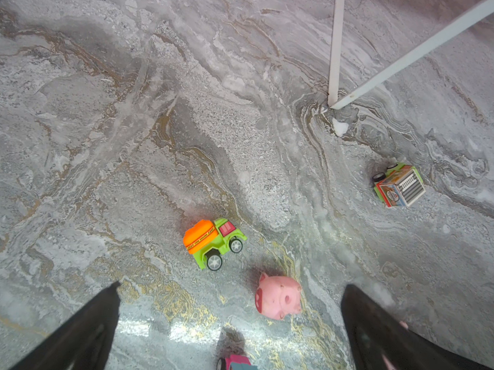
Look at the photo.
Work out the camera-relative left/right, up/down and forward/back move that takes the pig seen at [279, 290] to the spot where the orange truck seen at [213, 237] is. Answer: 6 centimetres to the left, 4 centimetres up, 0 centimetres back.
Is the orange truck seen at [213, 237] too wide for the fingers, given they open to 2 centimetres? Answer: Yes.
